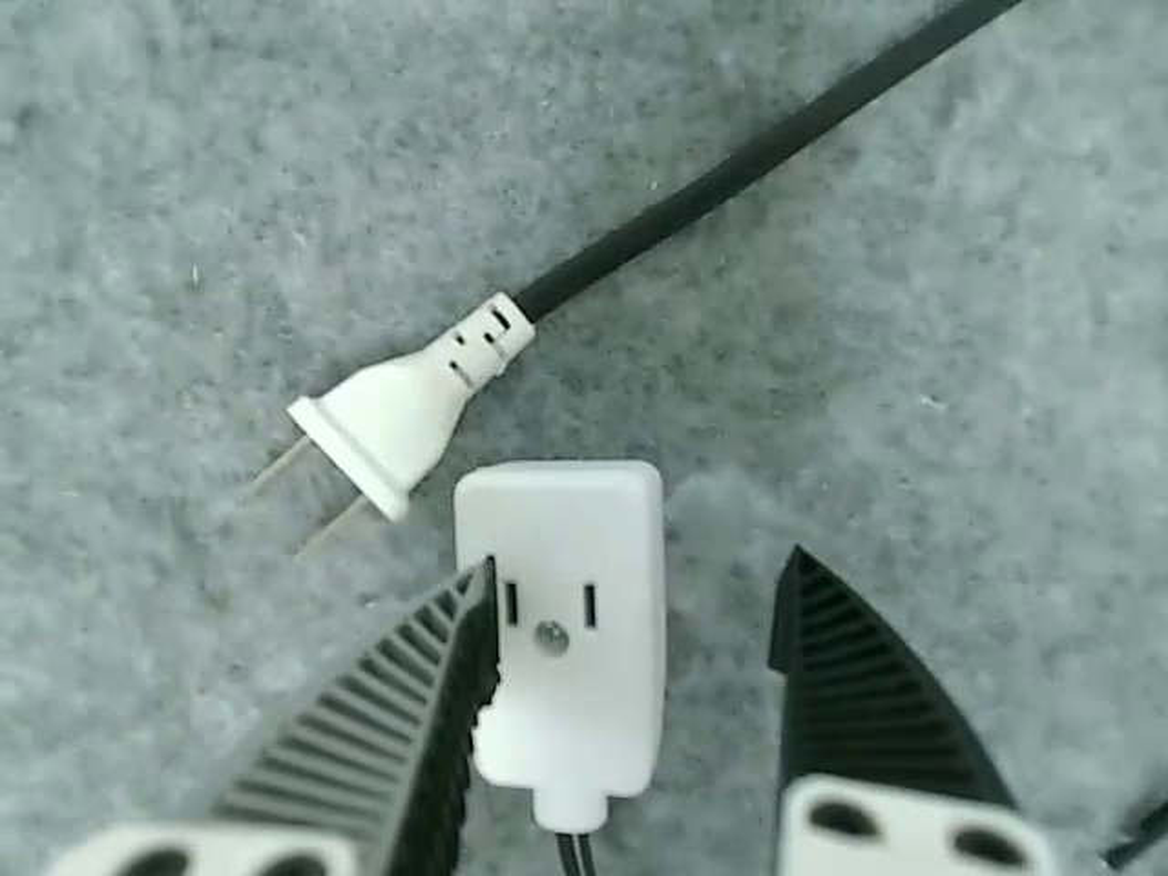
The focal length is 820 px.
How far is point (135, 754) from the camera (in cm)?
13.6
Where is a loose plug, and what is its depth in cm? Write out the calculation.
Pixel: (395, 409)
Edge pixels: (369, 368), (426, 476)
Apparent size = sqrt((426 - 369)**2 + (476 - 368)**2) = 122 px
True size ~ 1.9 cm
Distance = focal length * true size / apparent size = 820 * 1.9 / 122 = 12.8 cm
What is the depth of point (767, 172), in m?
0.139
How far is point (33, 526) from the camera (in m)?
0.131
